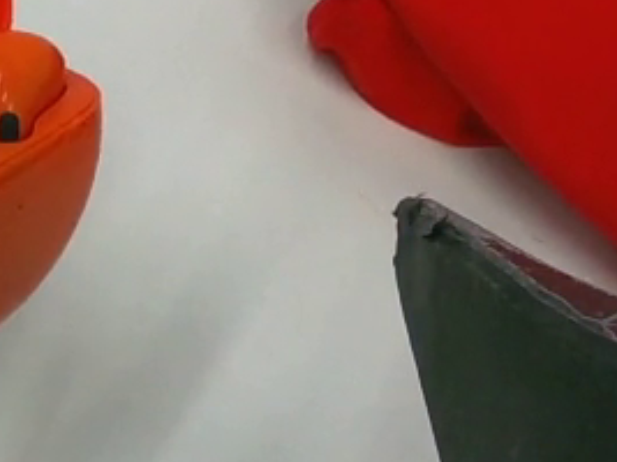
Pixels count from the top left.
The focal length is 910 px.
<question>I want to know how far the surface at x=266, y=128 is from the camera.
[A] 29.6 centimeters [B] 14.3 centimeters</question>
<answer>[A] 29.6 centimeters</answer>
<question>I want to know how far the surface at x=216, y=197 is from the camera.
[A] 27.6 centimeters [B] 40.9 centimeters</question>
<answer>[A] 27.6 centimeters</answer>
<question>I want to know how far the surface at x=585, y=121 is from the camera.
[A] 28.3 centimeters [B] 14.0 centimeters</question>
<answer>[A] 28.3 centimeters</answer>
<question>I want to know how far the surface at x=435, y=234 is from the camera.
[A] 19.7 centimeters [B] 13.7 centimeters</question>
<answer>[B] 13.7 centimeters</answer>
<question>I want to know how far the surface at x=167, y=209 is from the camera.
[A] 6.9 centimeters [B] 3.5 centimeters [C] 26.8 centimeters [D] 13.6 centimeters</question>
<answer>[C] 26.8 centimeters</answer>
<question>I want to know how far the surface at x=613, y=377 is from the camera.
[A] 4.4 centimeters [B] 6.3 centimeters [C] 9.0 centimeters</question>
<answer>[C] 9.0 centimeters</answer>
